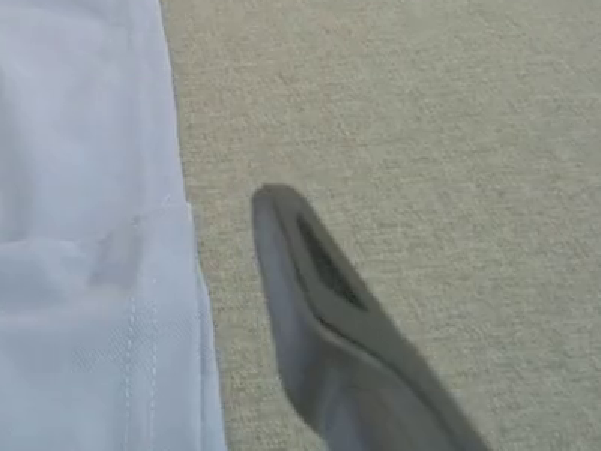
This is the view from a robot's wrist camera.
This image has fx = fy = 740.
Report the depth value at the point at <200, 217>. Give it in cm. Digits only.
23.7
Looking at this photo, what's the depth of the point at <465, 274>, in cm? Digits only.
23.2
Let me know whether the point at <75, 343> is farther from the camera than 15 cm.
Yes.
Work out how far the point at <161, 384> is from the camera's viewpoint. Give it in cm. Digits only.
19.3
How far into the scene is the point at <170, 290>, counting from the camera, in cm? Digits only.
21.2
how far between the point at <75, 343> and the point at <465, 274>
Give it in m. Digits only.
0.110
